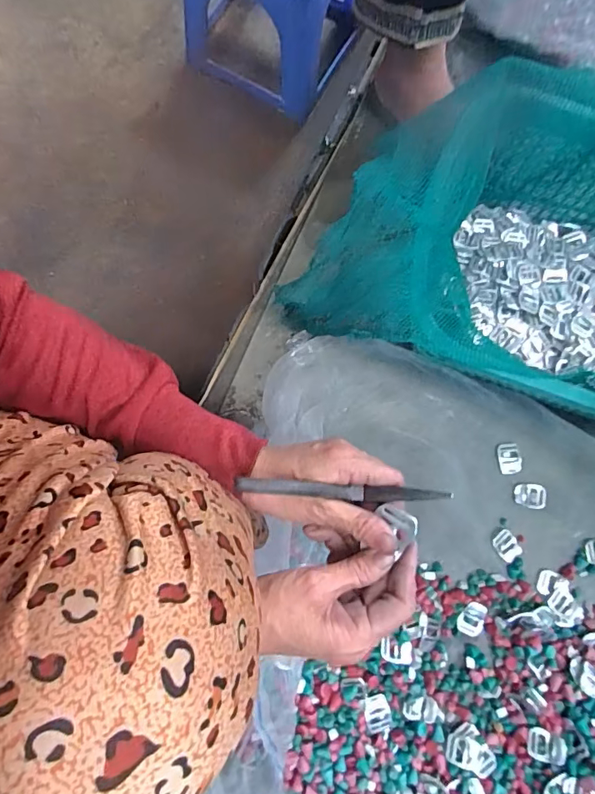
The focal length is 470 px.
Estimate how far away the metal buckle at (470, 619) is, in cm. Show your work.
Edge pixels: (478, 603), (465, 635)
Real span ~ 4.3 cm
Apparent span = sqrt((478 - 465)**2 + (635 - 603)**2) = 35 px
Distance from the camera = focal length * real span / apparent span = 470 * 4.3 / 35 = 57.7 cm
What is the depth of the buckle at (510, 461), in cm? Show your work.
Edge pixels: (509, 443), (509, 475)
Real span ~ 4.2 cm
Apparent span = 475 - 443 = 32 px
Distance from the camera = focal length * real span / apparent span = 470 * 4.2 / 32 = 61.7 cm
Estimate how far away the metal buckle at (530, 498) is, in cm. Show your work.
Edge pixels: (513, 496), (547, 496)
Real span ~ 4.5 cm
Apparent span = 547 - 513 = 34 px
Distance from the camera = focal length * real span / apparent span = 470 * 4.5 / 34 = 62.2 cm
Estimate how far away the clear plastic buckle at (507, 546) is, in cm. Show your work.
Edge pixels: (497, 532), (518, 556)
Real span ~ 4.1 cm
Apparent span = sqrt((518 - 497)**2 + (556 - 532)**2) = 32 px
Distance from the camera = focal length * real span / apparent span = 470 * 4.1 / 32 = 60.2 cm
